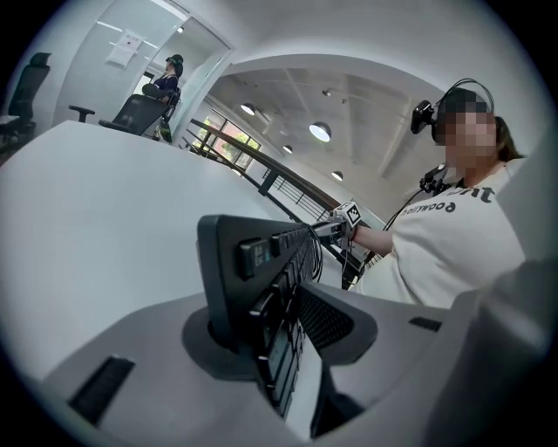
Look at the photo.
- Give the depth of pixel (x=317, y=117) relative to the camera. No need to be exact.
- The depth is 374 centimeters.
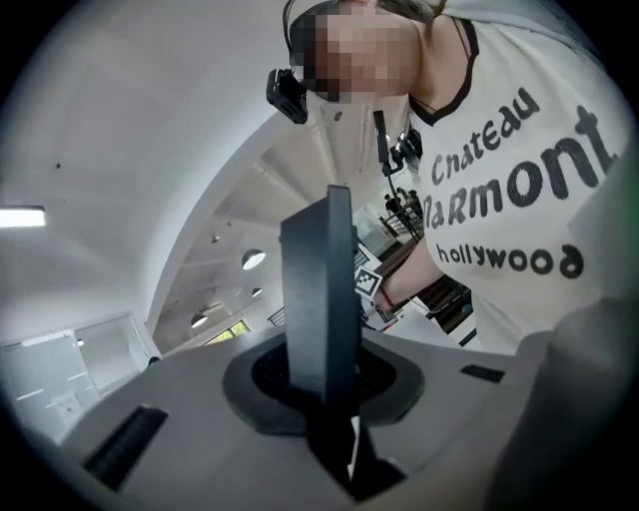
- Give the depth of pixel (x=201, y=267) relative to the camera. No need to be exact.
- The depth is 356 centimeters.
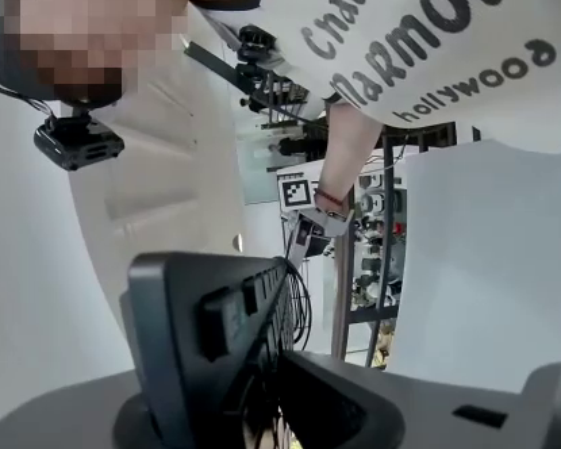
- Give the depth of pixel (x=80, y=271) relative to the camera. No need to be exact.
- The depth is 77 centimeters.
